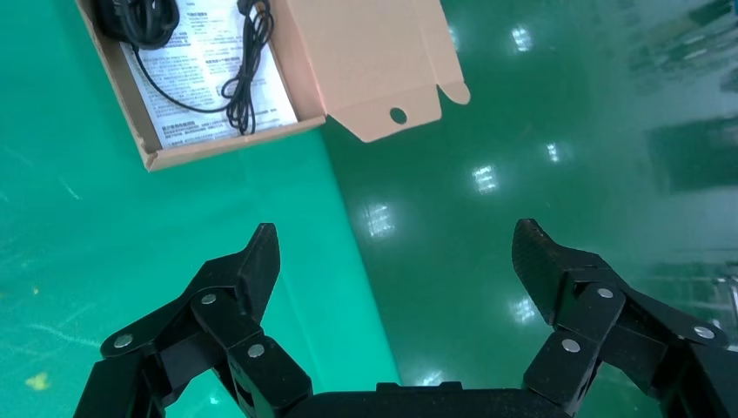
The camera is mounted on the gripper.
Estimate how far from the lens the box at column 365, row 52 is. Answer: 44.6 centimeters.
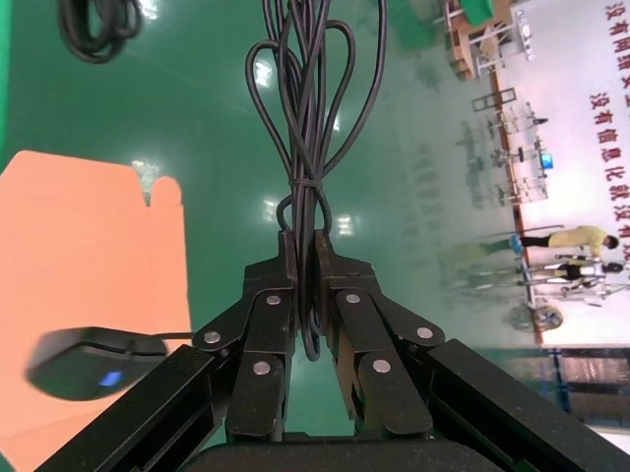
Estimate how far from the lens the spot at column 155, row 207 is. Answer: 54.3 centimeters.
